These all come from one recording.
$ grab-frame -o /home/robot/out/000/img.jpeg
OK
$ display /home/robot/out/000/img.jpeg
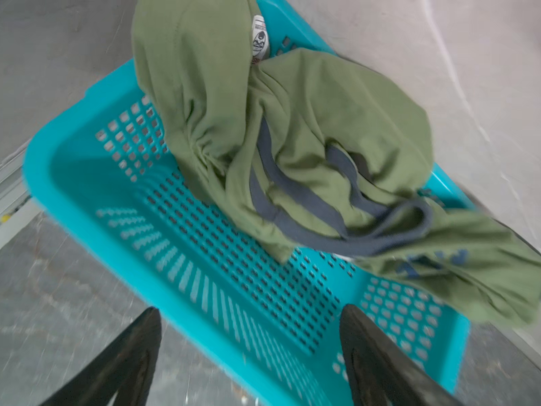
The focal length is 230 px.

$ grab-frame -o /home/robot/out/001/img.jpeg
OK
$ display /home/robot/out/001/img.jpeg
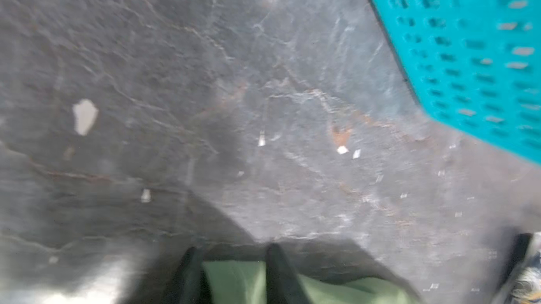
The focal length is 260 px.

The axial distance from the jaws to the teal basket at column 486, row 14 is 4 cm.
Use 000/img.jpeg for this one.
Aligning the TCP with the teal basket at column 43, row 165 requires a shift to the left.
